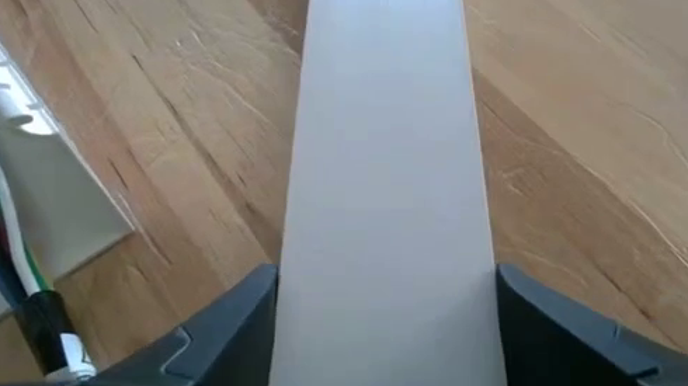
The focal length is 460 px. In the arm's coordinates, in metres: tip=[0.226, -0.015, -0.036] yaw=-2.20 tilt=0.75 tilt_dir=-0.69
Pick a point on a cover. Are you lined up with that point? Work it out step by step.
Cover: pixel (381, 201)
Spot straight below the gripper: (388, 292)
Offset right in the image ≈ -0.003 m
Offset up in the image ≈ 0.020 m
Image right, in the arm's axes = (cos(yaw), sin(yaw)) = (cos(-2.20), sin(-2.20)) = (-0.589, -0.808)
Image up, in the arm's axes = (-sin(yaw), cos(yaw)) = (0.808, -0.589)
Move = offset right × image right + offset up × image up = -0.003 × (-0.589, -0.808) + 0.020 × (0.808, -0.589) = (0.018, -0.009) m
Goal = tip + move = (0.226, -0.015) + (0.018, -0.009) = (0.244, -0.024) m
Length of the move = √(0.018² + (-0.009)²) = 0.02012 m
Lined up (within 0.02 m)? 0.02012 ≥ 0.02, so no
